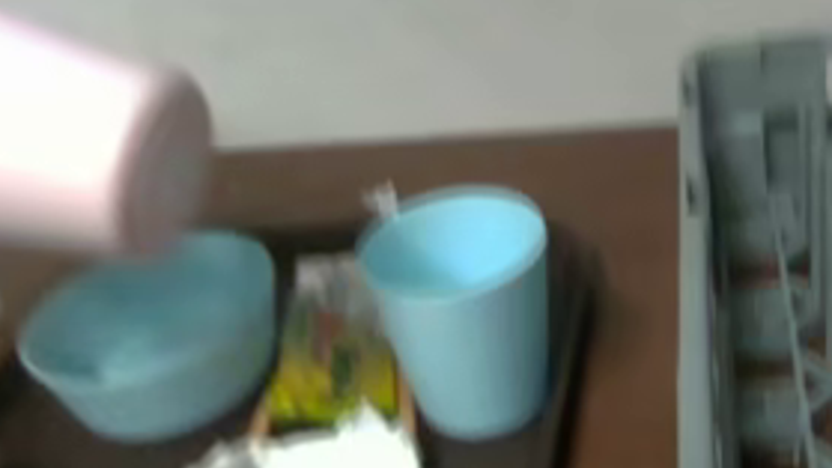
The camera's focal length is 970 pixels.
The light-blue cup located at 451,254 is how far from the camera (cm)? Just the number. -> 42.6
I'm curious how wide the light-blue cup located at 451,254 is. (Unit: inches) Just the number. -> 2.6
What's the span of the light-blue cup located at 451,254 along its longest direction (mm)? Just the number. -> 105
